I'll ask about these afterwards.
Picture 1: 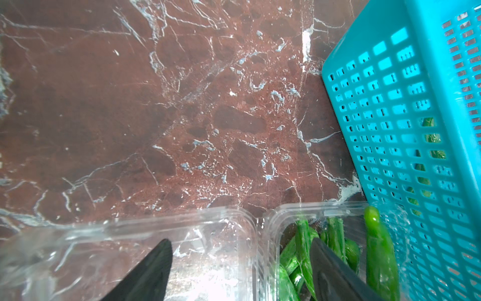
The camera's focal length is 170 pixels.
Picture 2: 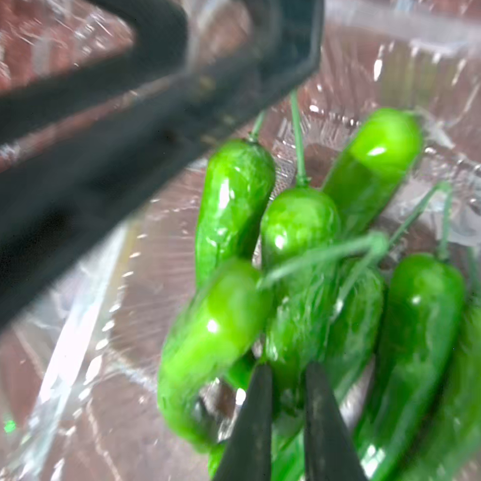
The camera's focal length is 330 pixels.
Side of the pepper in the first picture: right.
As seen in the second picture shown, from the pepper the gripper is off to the left.
